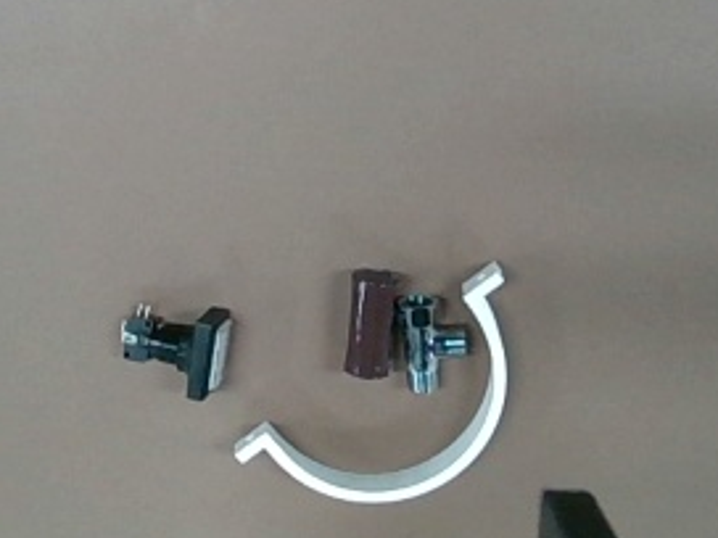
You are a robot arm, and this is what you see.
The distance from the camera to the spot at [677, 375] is 65cm.
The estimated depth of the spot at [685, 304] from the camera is 64cm.
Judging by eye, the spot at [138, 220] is 63cm from the camera.
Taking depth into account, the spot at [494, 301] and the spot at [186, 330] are 19cm apart.
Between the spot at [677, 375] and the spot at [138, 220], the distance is 35cm.
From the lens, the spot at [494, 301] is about 64cm away.
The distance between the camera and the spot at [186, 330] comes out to 63cm.
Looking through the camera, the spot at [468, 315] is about 64cm away.
